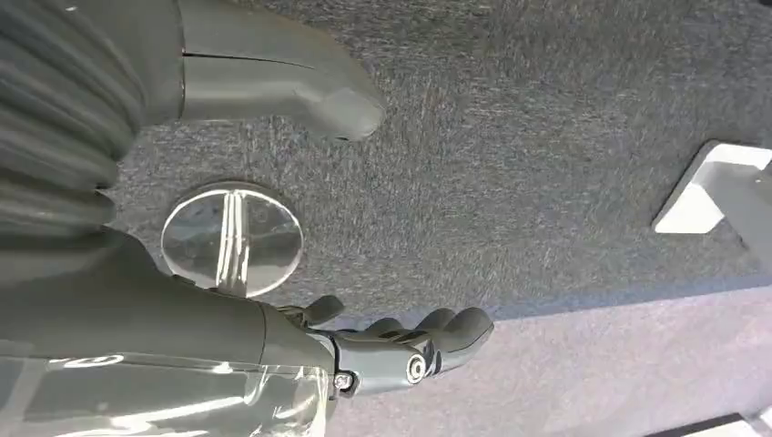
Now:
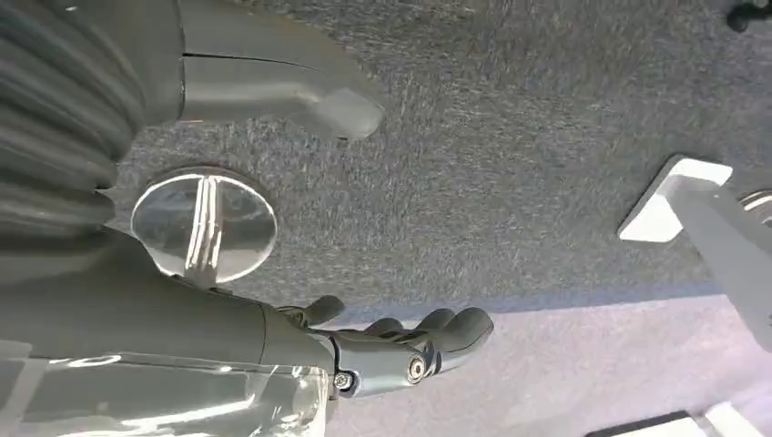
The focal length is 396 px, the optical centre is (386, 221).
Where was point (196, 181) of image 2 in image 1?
[222, 197]
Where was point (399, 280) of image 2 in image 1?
[427, 287]
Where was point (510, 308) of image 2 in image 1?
[542, 310]
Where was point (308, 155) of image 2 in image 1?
[330, 164]
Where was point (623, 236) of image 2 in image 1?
[658, 229]
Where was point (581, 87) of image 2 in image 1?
[604, 77]
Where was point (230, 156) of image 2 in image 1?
[254, 170]
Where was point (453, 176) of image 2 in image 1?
[477, 176]
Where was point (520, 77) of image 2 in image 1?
[541, 72]
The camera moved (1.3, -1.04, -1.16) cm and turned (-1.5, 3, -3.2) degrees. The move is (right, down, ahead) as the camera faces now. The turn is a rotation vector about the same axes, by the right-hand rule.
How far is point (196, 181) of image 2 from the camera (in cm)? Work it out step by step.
Same point in image 1: (222, 197)
Lens distortion: small
Without the rotation = (222, 197) rotated by (1.5, -3, 3.2) degrees = (199, 176)
Parallax in y = 176 - 181 = -5 px, too small to triangulate
Depth by eye ~ 86.8 cm
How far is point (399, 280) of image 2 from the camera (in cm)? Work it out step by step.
Same point in image 1: (427, 287)
Lens distortion: small
Without the rotation = (427, 287) rotated by (1.5, -3, 3.2) degrees = (403, 278)
Parallax in x = 403 - 399 = 4 px, too small to triangulate
Depth by eye ~ 127.1 cm
